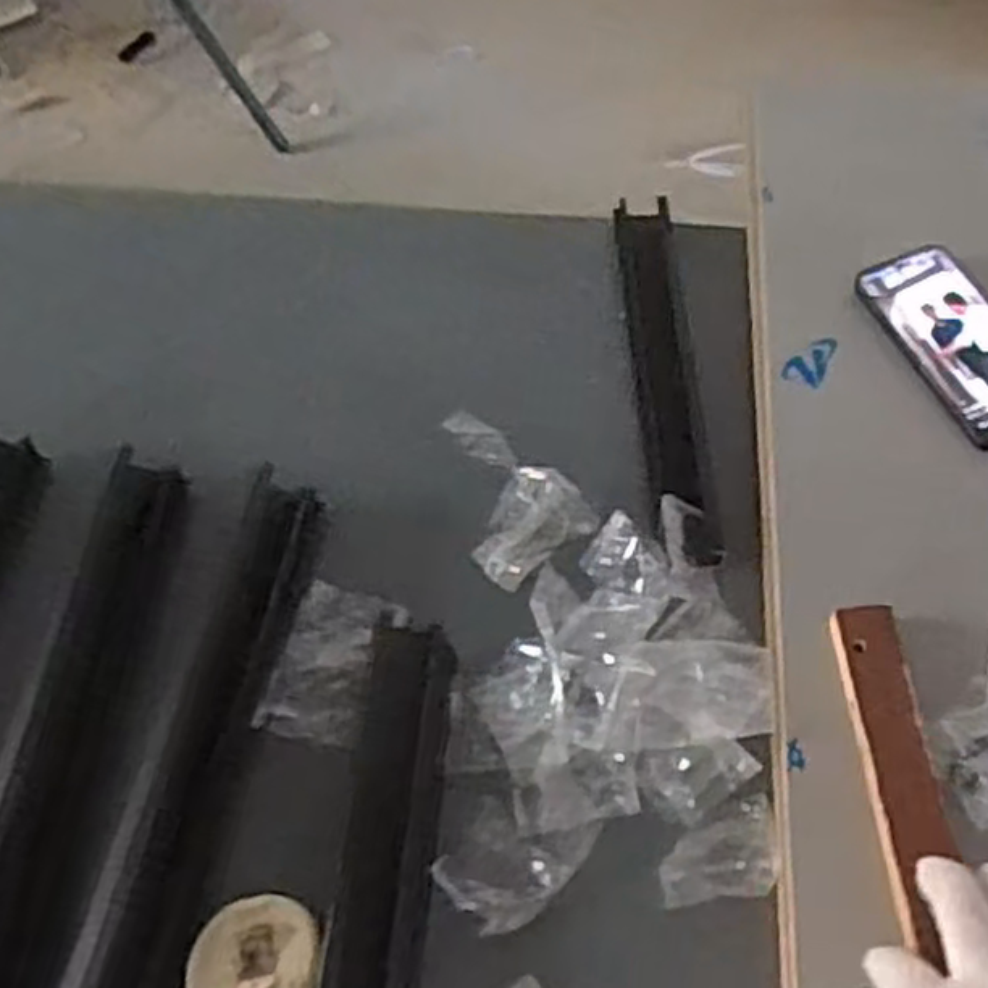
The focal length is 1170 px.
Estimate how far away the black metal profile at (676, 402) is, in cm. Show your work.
Edge pixels: (636, 214), (692, 558)
Actual size ≈ 24.1 cm
Size in the image = √((692 - 636)² + (558 - 214)²) = 349 px
Depth = focal length × actual size / size in the image = 1170 × 24.1 / 349 = 80.8 cm
